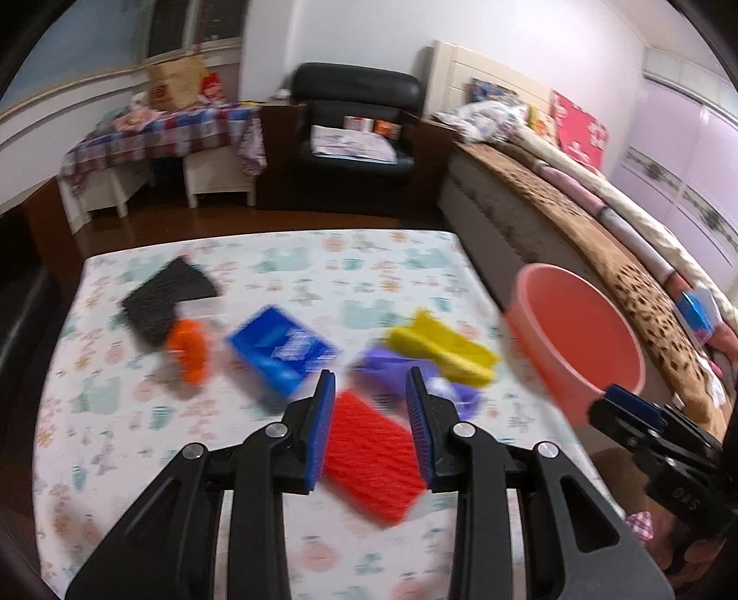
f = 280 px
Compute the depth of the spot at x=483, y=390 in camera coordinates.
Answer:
22.9 cm.
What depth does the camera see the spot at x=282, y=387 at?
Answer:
17.9 cm.
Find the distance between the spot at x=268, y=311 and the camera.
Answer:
22.1 cm.
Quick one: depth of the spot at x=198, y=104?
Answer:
115.4 cm.
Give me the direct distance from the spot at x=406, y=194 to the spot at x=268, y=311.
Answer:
125.4 cm.
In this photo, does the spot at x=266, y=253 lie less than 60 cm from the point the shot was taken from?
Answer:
Yes.
